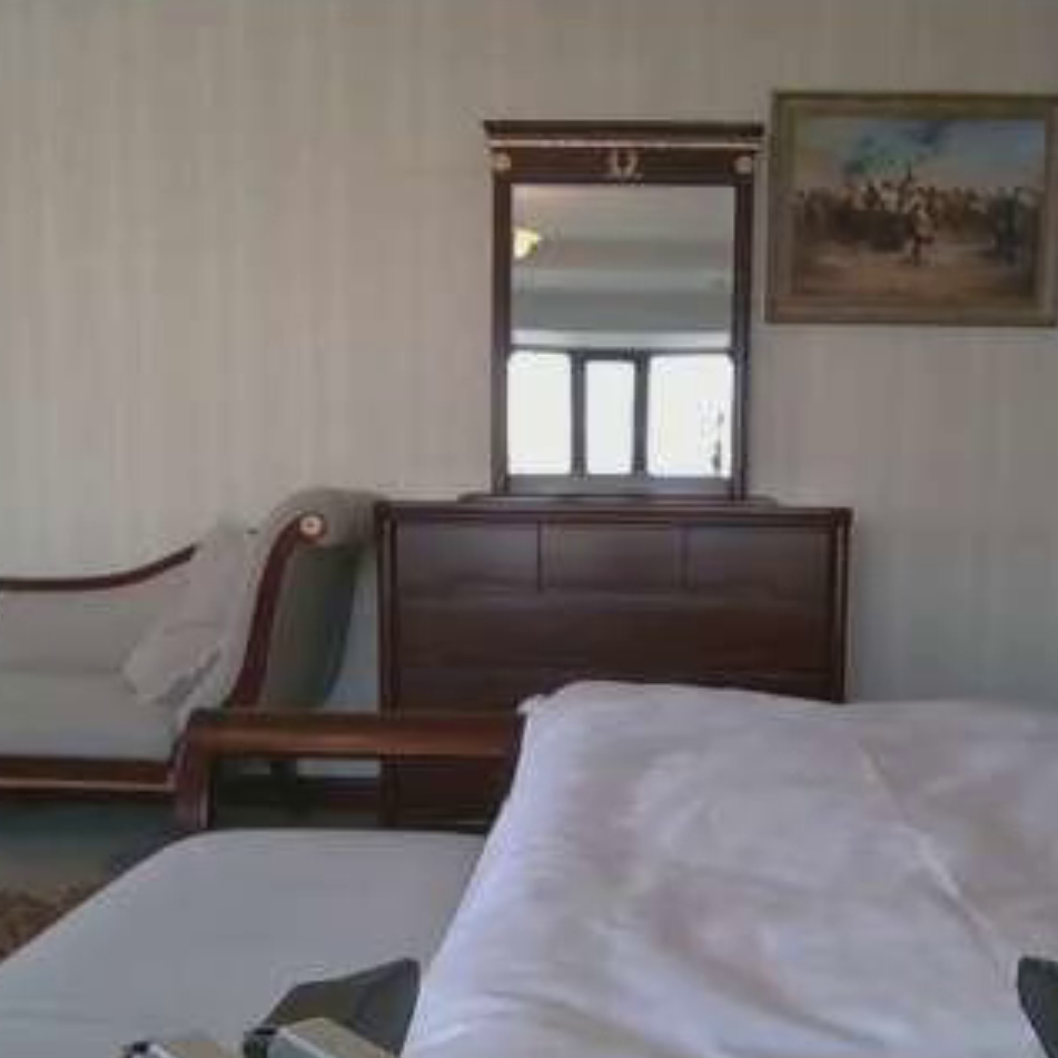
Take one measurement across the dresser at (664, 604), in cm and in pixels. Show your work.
Real span ≈ 113.7 cm
Opposite edges: (382, 604), (846, 604)
Span in the image = 846 - 382 = 464 px
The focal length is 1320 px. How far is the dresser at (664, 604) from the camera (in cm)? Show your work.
Depth = focal length * real span / span in the image = 1320 * 113.7 / 464 = 323.5 cm
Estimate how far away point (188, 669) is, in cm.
312.2
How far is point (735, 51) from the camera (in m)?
3.526
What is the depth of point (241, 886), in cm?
144.5
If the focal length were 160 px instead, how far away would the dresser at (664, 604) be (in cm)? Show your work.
Depth = focal length * real span / span in the image = 160 * 113.7 / 464 = 39.2 cm
